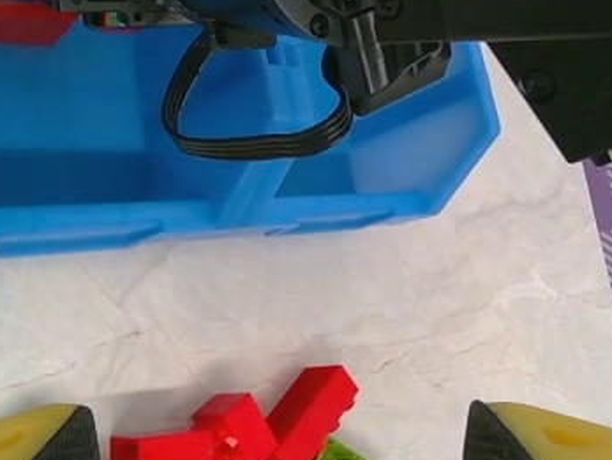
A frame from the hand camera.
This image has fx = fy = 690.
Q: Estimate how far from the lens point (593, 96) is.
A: It's 4.7in away.
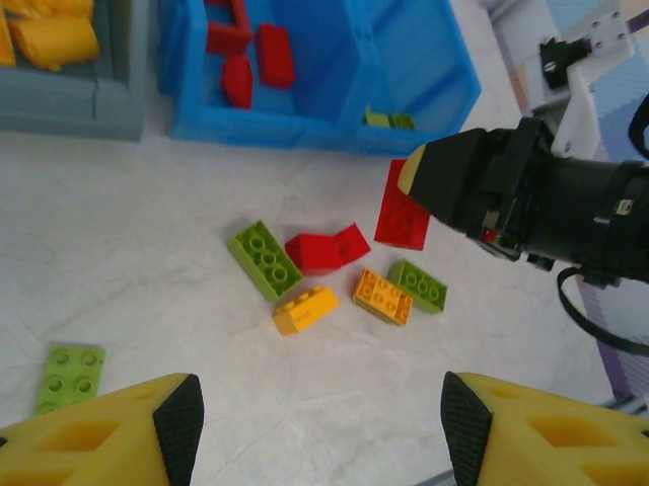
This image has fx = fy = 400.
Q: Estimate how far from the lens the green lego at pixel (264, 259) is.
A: It's 13.5in away.
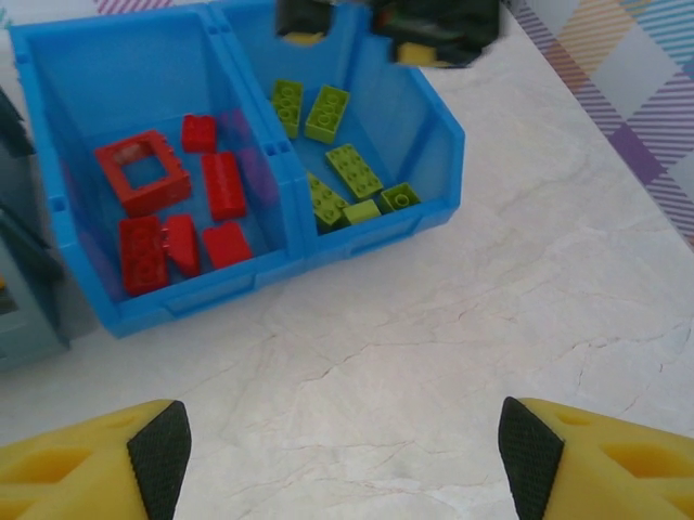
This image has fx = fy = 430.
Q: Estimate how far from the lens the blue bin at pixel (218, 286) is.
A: It's 12.8in away.
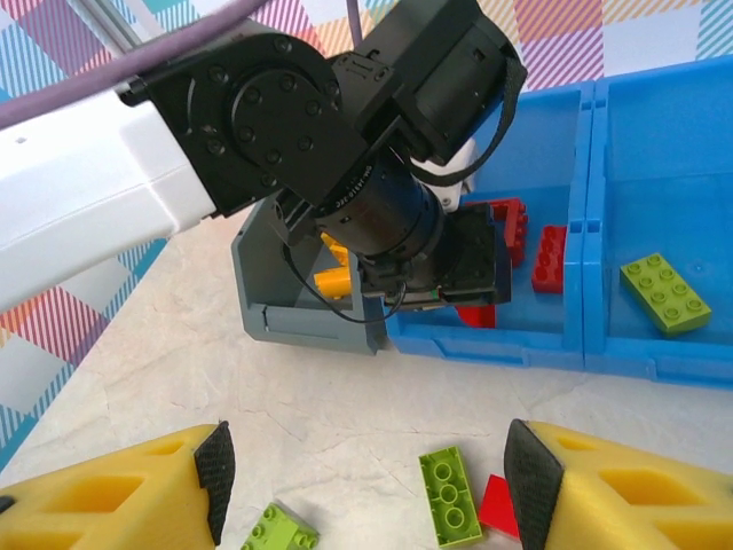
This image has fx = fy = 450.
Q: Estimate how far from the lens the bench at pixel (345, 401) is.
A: It's 16.9in away.
